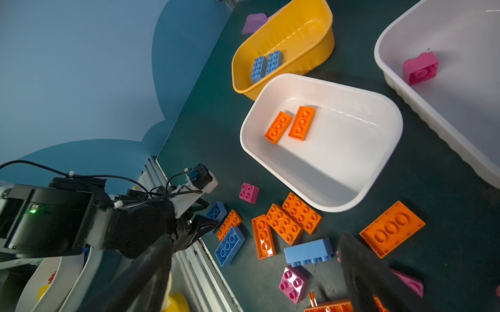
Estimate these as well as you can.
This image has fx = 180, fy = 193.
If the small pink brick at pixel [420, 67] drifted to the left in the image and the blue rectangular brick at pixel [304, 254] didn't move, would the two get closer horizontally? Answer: Yes
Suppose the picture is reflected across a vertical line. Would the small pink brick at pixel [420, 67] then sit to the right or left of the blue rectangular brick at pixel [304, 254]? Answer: Left
